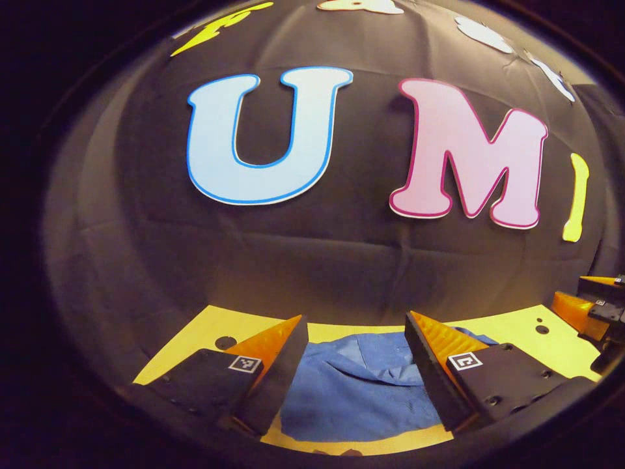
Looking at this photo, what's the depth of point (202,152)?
I'd estimate 0.338 meters.

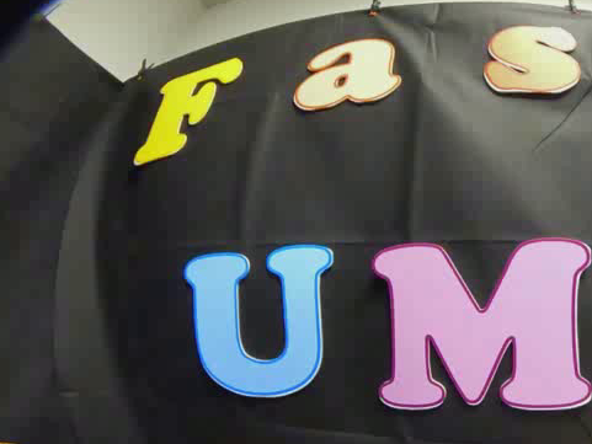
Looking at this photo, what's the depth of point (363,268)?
I'd estimate 0.664 meters.

